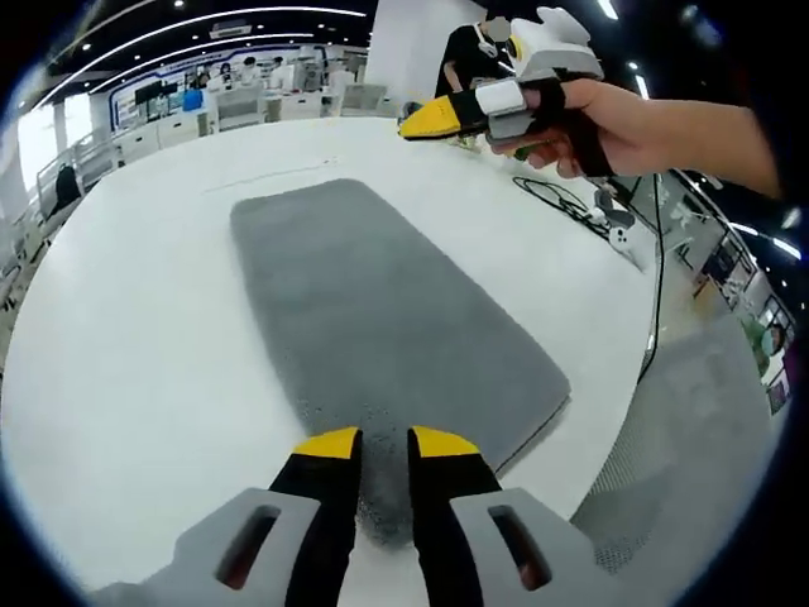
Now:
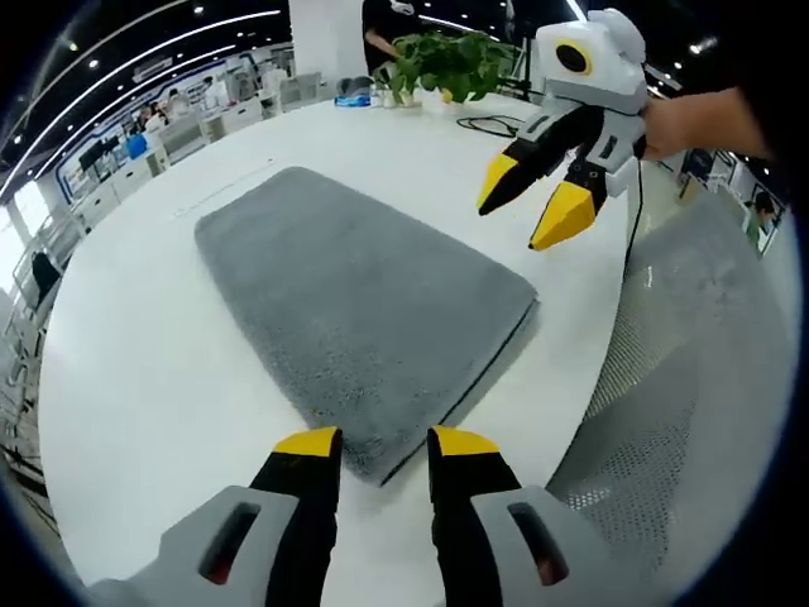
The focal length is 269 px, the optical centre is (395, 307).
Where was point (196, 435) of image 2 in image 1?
[187, 444]
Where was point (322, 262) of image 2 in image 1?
[370, 297]
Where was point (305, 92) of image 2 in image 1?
[366, 102]
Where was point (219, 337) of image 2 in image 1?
[236, 342]
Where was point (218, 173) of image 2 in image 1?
[268, 157]
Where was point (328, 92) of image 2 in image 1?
[389, 109]
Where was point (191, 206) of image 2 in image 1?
[233, 183]
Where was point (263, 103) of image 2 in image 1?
[323, 99]
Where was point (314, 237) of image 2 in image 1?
[364, 265]
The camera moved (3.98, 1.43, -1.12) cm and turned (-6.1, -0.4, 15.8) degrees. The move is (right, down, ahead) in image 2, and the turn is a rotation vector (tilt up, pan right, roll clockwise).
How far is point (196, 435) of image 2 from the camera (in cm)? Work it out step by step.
Same point in image 1: (187, 444)
Lens distortion: too large to triangulate
Estimated depth ≈ 13.8 cm
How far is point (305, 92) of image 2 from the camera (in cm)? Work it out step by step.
Same point in image 1: (366, 102)
Lens distortion: too large to triangulate
Estimated depth ≈ 202.0 cm
